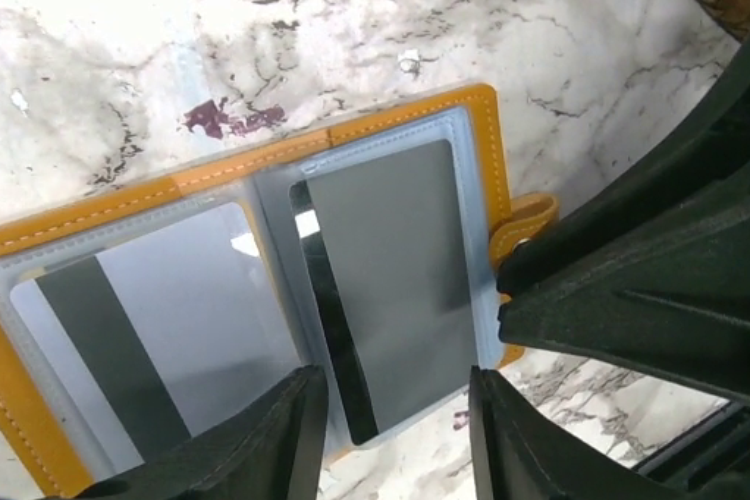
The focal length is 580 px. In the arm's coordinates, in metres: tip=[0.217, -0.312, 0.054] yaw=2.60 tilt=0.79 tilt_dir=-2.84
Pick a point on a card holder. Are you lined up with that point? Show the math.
Card holder: pixel (119, 320)
Going straight down, the gripper lands at: (333, 338)
Offset right in the picture ≈ -0.058 m
Offset up in the picture ≈ 0.017 m
Picture right, in the arm's axes = (cos(yaw), sin(yaw)) = (cos(2.60), sin(2.60)) = (-0.857, 0.516)
Picture up, in the arm's axes = (-sin(yaw), cos(yaw)) = (-0.516, -0.857)
Move = offset right × picture right + offset up × picture up = -0.058 × (-0.857, 0.516) + 0.017 × (-0.516, -0.857) = (0.041, -0.044) m
Goal = tip + move = (0.217, -0.312) + (0.041, -0.044) = (0.258, -0.356) m
Distance to move = √(0.041² + (-0.044)²) = 0.060 m
Lined up (within 0.02 m)? 0.060 ≥ 0.02, so no
